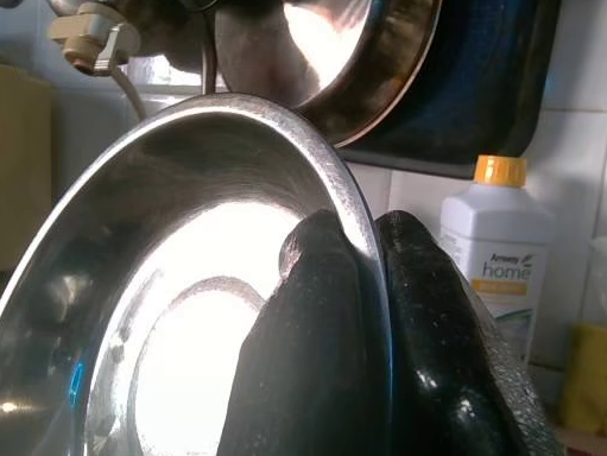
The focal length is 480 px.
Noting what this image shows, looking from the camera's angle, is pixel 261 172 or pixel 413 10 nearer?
pixel 261 172

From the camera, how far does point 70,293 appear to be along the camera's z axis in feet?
0.578

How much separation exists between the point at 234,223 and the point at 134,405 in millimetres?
71

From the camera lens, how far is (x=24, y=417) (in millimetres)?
167

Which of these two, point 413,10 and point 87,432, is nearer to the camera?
point 87,432

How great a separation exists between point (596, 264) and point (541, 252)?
0.253 feet

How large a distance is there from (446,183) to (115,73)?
33.3cm

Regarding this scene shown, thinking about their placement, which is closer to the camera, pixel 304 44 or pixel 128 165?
pixel 128 165

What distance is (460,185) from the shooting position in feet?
1.537

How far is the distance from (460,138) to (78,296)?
0.344m

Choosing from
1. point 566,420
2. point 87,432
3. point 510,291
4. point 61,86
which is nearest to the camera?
point 87,432

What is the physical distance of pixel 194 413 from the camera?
0.152m

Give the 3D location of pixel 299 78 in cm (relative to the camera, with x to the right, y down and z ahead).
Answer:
(-0.3, -14.0, 44.4)

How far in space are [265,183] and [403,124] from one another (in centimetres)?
31.6

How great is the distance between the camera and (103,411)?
0.561 ft

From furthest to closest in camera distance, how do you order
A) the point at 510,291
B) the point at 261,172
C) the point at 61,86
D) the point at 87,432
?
the point at 61,86 > the point at 510,291 > the point at 87,432 > the point at 261,172

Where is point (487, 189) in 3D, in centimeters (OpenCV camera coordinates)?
(15.0, -3.1, 38.2)

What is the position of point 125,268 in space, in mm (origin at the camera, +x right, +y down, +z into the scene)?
(-66, 15, 180)

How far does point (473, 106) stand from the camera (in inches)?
15.99

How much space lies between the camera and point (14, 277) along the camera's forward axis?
0.548ft

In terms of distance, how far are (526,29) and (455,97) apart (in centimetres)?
7.8

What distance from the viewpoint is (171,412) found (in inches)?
6.19

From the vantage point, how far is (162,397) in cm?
16.2
